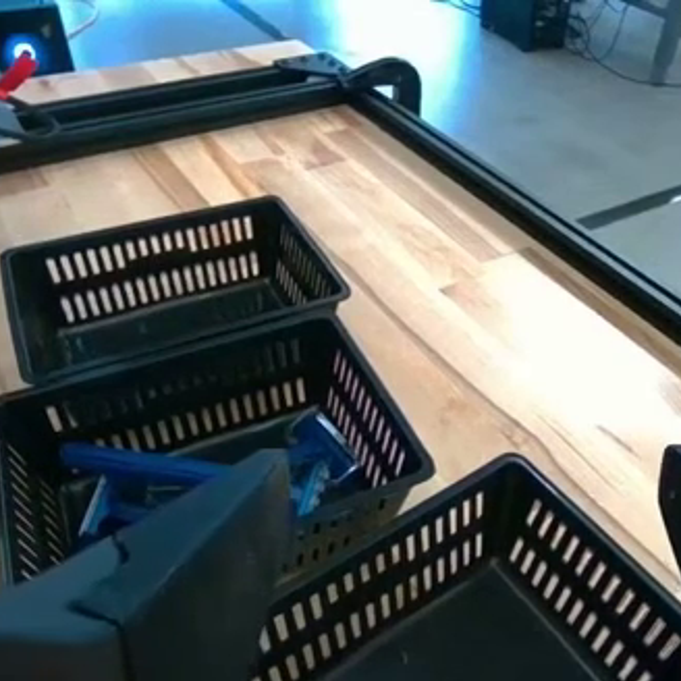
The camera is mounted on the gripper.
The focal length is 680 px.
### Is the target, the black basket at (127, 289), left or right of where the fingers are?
Left, that's it.

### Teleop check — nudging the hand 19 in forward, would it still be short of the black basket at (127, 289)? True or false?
false

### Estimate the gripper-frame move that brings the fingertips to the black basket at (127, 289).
Move the gripper 7.3 in left, 1.5 in down and 11.4 in forward.

